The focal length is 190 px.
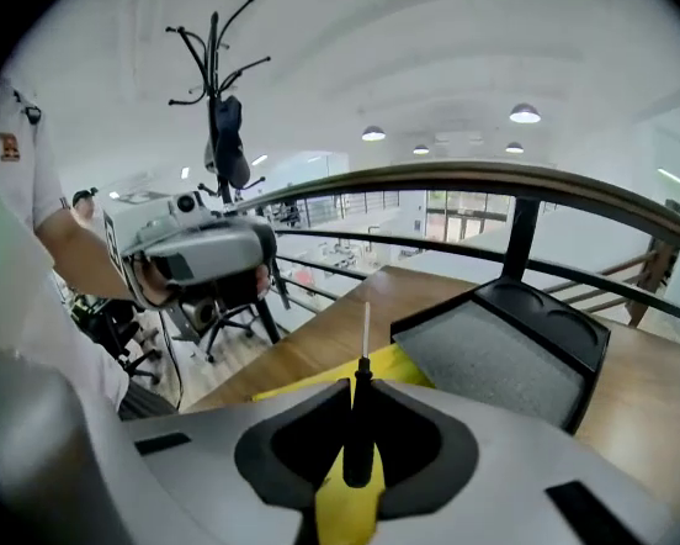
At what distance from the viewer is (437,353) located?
167mm

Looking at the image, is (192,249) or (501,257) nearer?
(192,249)

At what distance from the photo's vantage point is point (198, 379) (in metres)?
1.066

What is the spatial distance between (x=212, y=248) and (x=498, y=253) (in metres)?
0.629

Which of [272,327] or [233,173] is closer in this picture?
[233,173]

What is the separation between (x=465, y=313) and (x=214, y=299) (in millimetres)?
284

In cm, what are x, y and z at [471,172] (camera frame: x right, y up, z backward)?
(32.6, 26.4, -38.1)

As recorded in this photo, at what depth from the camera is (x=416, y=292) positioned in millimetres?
399

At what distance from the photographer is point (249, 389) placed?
0.248m

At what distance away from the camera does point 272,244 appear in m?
0.111

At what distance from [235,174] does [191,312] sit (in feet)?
2.102

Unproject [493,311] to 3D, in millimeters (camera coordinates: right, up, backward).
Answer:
(204, -49, -197)

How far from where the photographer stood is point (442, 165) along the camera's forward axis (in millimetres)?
428

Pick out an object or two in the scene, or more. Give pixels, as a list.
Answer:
- small screwdriver (357, 428)
- lid (505, 352)

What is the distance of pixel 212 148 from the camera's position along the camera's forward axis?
50.3 cm

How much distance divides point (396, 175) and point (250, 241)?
544 millimetres

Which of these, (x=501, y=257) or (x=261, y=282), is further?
(x=501, y=257)

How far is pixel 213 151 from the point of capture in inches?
19.99
